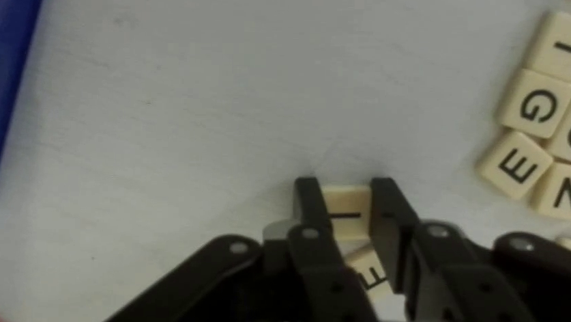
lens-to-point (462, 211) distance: 18 centimeters
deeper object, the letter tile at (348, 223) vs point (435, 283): The letter tile at (348, 223)
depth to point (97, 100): 16 centimeters
